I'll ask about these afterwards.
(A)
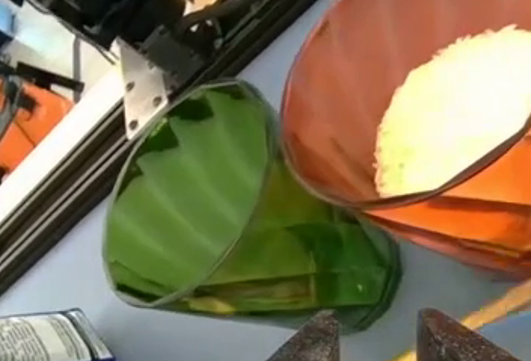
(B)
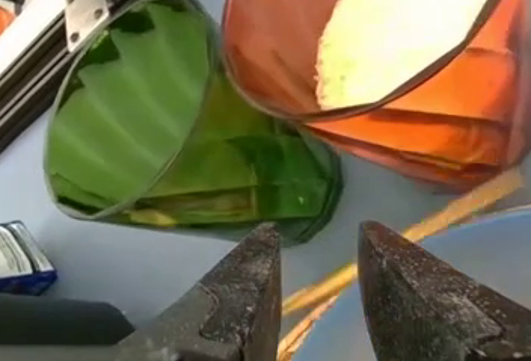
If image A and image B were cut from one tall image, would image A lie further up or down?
Up.

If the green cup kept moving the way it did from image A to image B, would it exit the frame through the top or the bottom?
The top.

